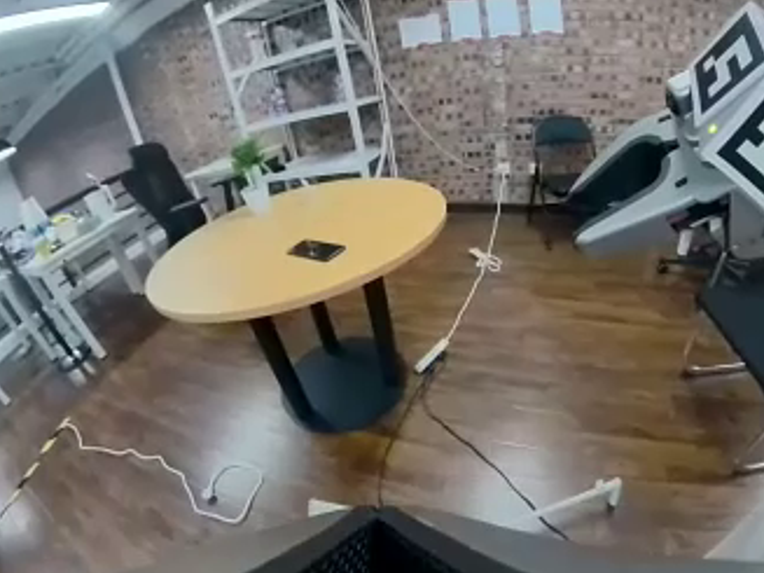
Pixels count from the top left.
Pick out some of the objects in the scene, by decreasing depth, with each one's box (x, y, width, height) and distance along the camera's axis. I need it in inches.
- white desk: [185, 140, 102, 47]; 113.8 in
- white desk: [21, 206, 140, 152]; 95.8 in
- white paper sheet: [400, 14, 42, 35]; 85.2 in
- black office chair: [526, 115, 70, 110]; 83.6 in
- black office chair: [121, 143, 85, 105]; 73.5 in
- green potted plant: [231, 138, 38, 75]; 46.4 in

